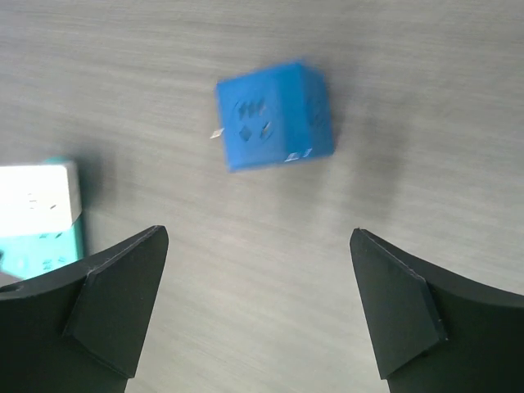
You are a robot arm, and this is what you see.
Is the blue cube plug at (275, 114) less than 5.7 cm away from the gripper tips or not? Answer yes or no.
No
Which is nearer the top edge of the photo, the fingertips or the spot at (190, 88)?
The spot at (190, 88)
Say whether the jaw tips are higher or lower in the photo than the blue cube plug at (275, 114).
Lower
